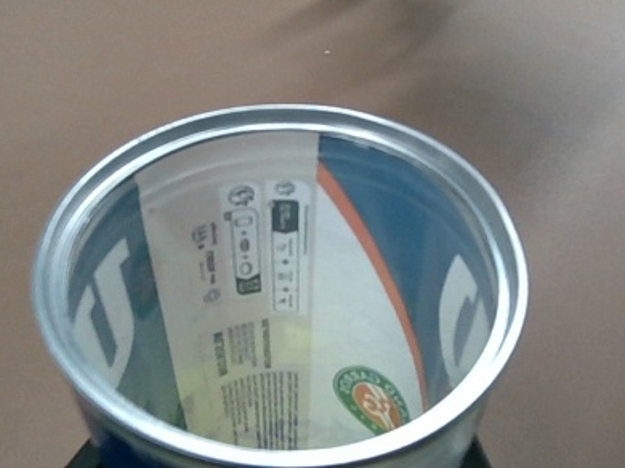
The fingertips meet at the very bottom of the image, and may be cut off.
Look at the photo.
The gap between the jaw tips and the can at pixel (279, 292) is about 4.8 cm.
